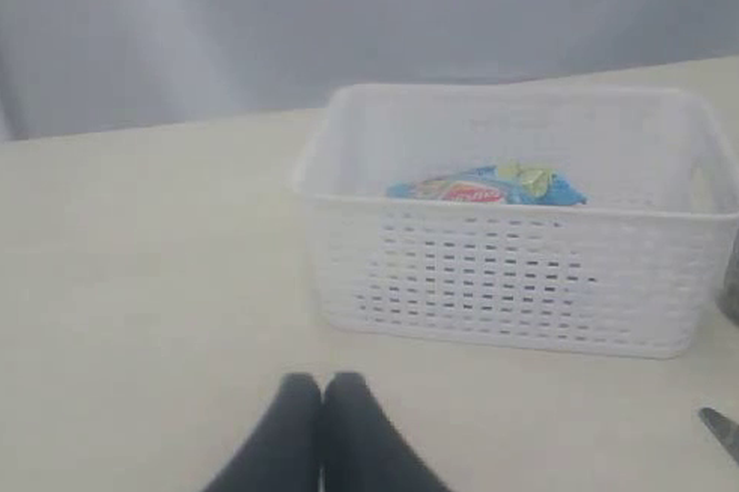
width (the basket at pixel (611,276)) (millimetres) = 191
